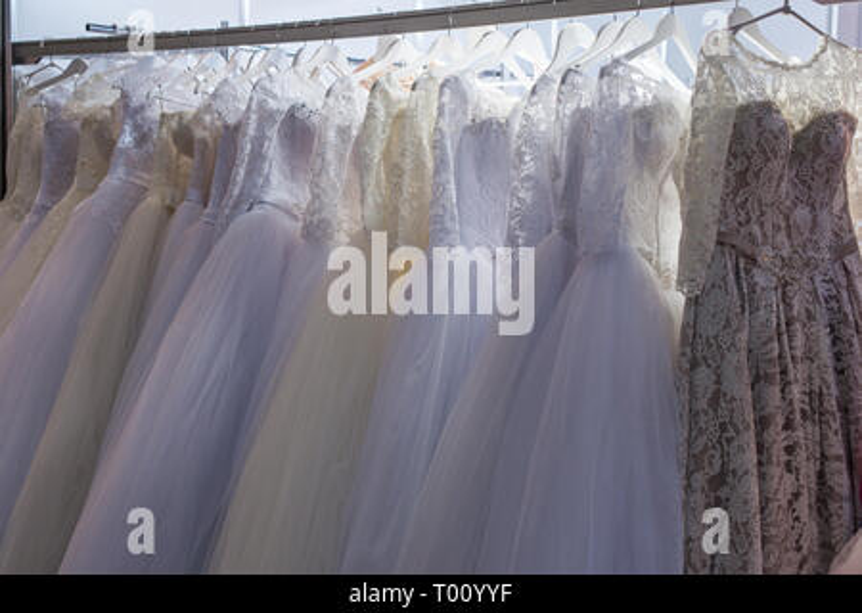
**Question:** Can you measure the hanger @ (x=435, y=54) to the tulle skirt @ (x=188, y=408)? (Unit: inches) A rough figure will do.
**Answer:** around 43 in

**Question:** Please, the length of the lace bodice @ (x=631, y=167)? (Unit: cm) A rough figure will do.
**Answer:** around 39 cm

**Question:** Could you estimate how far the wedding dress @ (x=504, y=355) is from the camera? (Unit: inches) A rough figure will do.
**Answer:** around 121 in

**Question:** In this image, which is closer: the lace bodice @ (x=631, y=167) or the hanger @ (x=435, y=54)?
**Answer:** the lace bodice

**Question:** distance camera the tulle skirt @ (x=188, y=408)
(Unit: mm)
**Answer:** around 3388 mm

